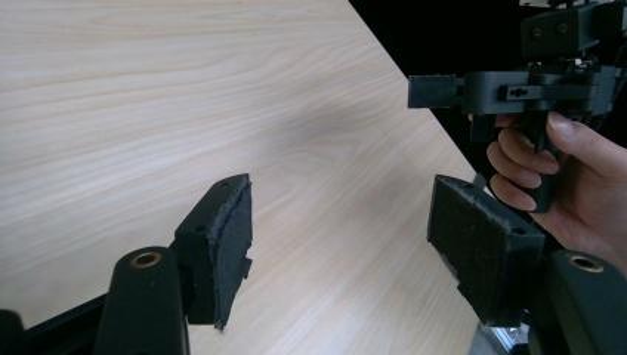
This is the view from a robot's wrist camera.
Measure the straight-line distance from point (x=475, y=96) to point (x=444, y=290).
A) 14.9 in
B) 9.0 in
B)

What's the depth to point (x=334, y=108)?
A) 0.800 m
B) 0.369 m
B)

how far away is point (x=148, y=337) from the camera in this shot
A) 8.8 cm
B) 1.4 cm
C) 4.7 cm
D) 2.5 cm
C)

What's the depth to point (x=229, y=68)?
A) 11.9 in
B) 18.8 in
A)

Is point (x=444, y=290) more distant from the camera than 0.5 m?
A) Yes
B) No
B)

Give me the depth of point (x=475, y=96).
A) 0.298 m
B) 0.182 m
B)

